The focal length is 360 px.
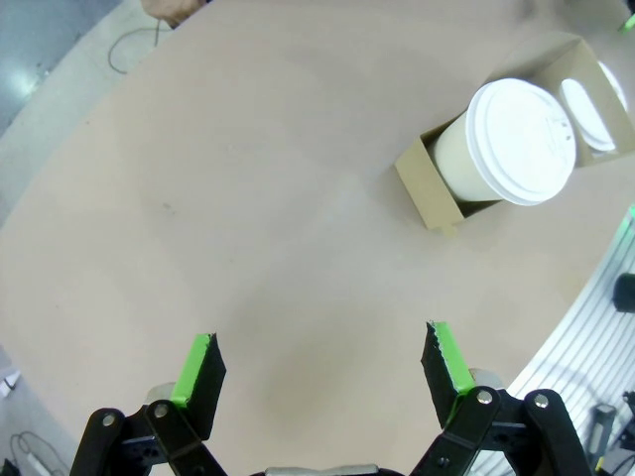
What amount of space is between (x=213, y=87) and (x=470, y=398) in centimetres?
39.7

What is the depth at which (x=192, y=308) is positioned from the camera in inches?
14.24

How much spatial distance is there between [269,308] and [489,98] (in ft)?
0.92

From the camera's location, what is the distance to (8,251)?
350 mm

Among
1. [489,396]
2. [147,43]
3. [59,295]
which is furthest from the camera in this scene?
[147,43]

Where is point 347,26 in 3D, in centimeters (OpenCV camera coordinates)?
(3.8, -26.8, 38.8)

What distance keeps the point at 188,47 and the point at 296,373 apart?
1.319 feet

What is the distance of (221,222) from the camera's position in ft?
1.21

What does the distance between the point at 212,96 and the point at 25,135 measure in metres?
1.42

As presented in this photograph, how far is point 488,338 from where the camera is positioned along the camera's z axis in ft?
1.23

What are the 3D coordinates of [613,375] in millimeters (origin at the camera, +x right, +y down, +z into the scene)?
(598, 267, 512)

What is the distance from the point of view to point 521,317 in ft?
1.24

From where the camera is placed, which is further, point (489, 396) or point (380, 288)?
point (380, 288)

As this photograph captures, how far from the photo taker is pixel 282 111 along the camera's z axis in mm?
378

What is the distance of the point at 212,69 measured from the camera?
0.38m

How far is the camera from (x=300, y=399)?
36.1 cm

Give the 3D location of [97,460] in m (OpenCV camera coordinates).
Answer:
(-0.054, 0.053, 0.065)

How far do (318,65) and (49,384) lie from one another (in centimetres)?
52.1

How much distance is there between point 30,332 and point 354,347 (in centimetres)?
40.9

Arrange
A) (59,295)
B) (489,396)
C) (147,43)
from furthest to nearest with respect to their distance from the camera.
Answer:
(147,43) > (59,295) > (489,396)

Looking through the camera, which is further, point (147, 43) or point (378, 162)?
point (147, 43)

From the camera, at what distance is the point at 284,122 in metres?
0.38
